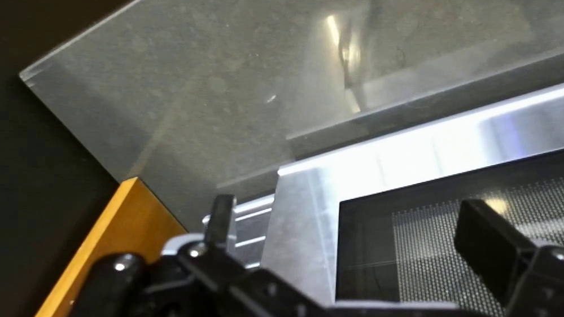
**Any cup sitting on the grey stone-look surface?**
No, there's no cup on that surface.

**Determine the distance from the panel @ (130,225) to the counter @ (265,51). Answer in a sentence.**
The panel @ (130,225) and the counter @ (265,51) are 19 cm apart.

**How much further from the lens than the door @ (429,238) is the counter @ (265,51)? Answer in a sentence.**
The counter @ (265,51) is farther from the camera than the door @ (429,238) by 6 cm.

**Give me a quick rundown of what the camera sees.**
The view is tilted, with a shiny grey speckled counter across the top and a stainless steel appliance with a dark mesh window below it, which looks like a microwave. Black gripper parts show along the bottom edge, and there's an orange-brown wooden piece at the lower left.

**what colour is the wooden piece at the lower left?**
Orange-brown

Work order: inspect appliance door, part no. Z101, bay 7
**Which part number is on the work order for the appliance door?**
The part number is Z101.

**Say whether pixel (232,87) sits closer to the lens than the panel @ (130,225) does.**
Yes

